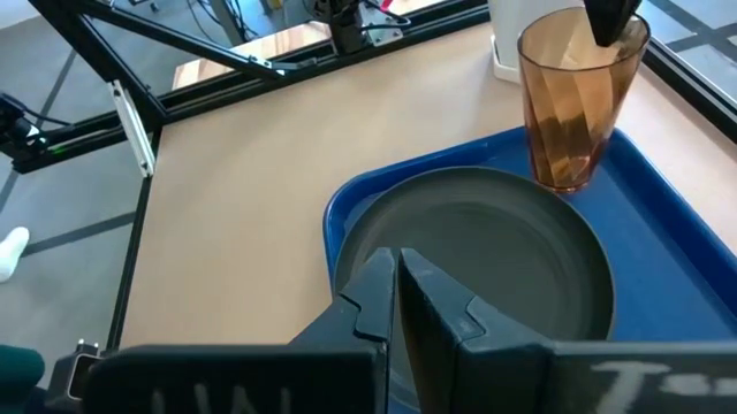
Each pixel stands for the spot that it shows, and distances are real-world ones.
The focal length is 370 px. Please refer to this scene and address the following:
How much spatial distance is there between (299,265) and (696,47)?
2.205 m

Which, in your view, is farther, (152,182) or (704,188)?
(152,182)

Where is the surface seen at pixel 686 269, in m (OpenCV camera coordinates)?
(0.295, 0.058, 0.342)

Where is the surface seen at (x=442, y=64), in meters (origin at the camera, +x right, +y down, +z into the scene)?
(0.120, -0.230, 0.602)

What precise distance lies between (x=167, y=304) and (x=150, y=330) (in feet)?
0.113

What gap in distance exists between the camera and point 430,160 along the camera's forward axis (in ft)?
1.518

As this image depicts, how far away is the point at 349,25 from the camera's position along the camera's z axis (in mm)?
606

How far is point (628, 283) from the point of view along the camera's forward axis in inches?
13.69

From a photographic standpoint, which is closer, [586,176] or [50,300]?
[586,176]

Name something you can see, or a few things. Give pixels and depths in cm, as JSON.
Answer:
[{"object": "amber cup", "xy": [572, 98], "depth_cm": 29.6}]

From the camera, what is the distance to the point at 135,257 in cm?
51.9

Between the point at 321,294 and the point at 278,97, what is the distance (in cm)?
39.1

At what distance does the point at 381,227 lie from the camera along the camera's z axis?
0.420 metres

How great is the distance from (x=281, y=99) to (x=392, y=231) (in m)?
0.362

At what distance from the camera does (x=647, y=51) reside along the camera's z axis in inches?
19.71

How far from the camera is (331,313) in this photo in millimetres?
67

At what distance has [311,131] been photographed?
58.2cm

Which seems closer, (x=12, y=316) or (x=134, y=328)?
(x=134, y=328)
